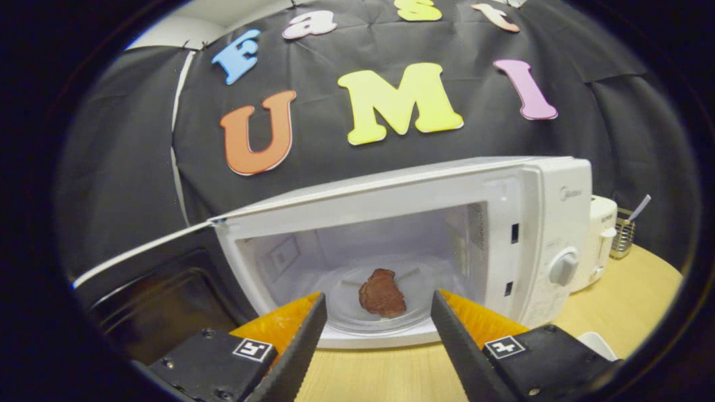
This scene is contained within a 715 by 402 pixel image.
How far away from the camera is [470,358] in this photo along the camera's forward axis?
59 millimetres

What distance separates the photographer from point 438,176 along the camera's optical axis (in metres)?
0.17

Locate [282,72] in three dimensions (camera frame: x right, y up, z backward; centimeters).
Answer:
(-28.5, 54.2, -63.2)

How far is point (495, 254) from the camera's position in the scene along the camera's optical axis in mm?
187

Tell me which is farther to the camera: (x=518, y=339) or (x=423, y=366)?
(x=423, y=366)

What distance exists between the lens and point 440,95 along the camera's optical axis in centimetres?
57.9

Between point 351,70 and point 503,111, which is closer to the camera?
point 503,111

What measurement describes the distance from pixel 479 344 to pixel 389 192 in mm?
137

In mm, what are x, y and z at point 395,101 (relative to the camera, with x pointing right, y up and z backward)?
(116, 360, -606)

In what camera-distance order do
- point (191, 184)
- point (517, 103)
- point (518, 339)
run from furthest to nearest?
point (191, 184), point (517, 103), point (518, 339)

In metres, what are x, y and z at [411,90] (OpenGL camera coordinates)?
(0.168, 0.407, -0.594)

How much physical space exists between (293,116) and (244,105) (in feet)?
0.69

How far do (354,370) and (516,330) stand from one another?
238 mm

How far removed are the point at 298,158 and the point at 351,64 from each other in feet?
1.38

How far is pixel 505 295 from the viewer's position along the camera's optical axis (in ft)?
0.64

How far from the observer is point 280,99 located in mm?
637

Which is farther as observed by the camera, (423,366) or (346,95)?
(346,95)

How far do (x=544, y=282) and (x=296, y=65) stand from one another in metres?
0.93

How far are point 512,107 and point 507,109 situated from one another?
0.03m

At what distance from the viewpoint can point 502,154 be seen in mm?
555

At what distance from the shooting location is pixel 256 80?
626 mm

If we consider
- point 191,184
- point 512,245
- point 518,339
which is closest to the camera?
point 518,339

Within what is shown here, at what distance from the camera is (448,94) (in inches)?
22.57
